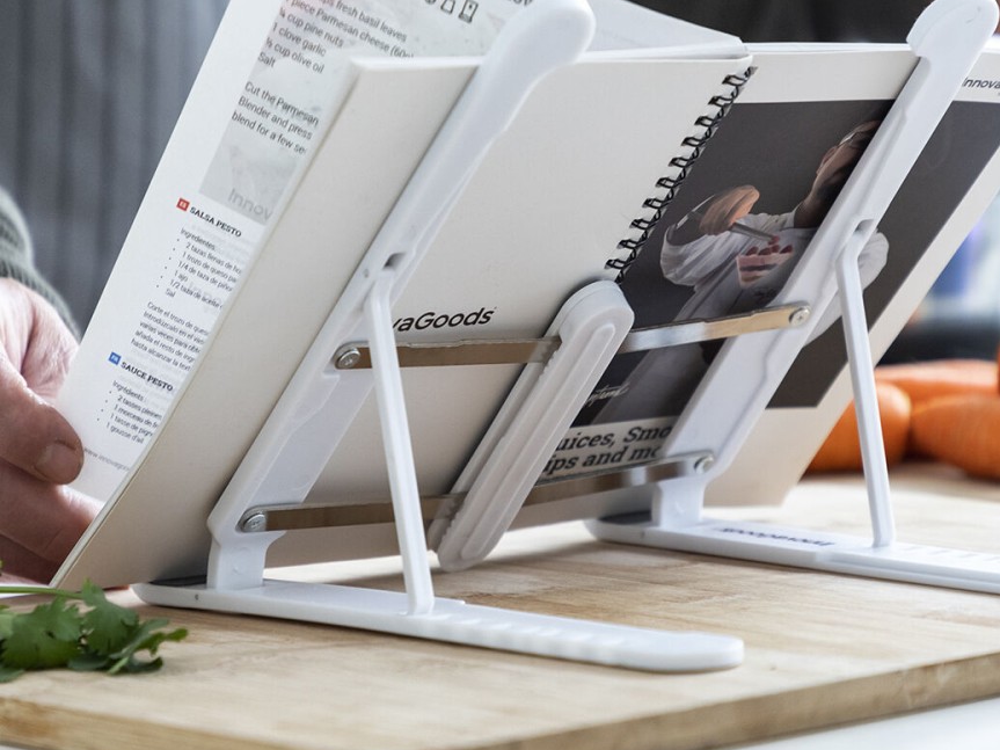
In real life, the white plastic base foot at pixel x=462, y=623 is about 20.6 centimetres long.
Seen from the camera, the white folding book stand at pixel x=568, y=384 lies at a depth of 99.8 centimetres.
The depth of the spiral binding coil is 97.0 centimetres.
In reality, the white folding book stand at pixel x=568, y=384 is 23.2 centimetres wide.
From where the picture was taken, the carrot at pixel x=995, y=436 is about 138.2 centimetres away.
